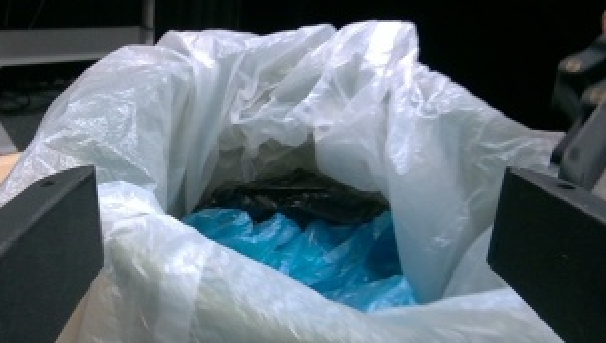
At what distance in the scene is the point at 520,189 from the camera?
8.6cm

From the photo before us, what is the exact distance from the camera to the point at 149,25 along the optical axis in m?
2.024

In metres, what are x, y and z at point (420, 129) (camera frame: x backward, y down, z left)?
(-0.235, -0.022, -0.061)

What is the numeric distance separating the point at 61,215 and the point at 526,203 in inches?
3.30

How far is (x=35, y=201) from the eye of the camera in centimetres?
7.0

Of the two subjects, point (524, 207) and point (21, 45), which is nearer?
point (524, 207)

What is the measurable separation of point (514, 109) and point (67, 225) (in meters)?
1.405

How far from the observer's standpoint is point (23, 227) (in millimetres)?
63

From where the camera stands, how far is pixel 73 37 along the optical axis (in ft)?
6.015

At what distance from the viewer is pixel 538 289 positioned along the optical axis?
0.082 metres

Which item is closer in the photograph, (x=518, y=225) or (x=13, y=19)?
(x=518, y=225)

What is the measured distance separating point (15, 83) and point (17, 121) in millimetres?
325

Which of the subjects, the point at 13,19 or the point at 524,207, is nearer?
the point at 524,207

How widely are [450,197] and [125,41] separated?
2.123m

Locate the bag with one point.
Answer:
[281,95]

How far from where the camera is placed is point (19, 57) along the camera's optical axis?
1705mm

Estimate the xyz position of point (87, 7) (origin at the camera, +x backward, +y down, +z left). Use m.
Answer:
(-1.884, -0.760, 0.995)

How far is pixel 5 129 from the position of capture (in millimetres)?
1651
